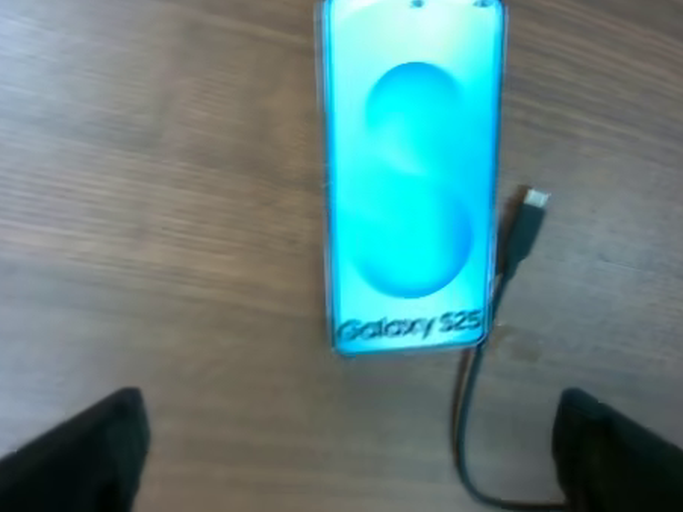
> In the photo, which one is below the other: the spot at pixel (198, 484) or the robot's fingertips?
the spot at pixel (198, 484)
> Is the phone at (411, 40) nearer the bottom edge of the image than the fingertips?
no
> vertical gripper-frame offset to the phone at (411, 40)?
5.9 centimeters up
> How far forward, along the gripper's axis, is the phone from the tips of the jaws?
12.5 centimeters
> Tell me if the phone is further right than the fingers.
yes
